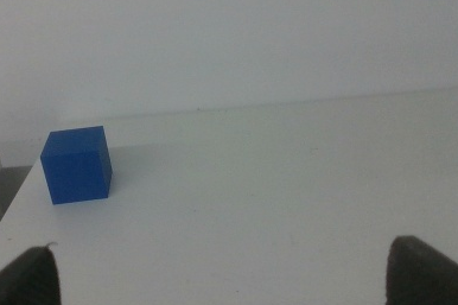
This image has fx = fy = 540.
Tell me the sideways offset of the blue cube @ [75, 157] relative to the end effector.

Left 4.5 in.

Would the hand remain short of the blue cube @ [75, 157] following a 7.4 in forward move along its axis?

Yep.

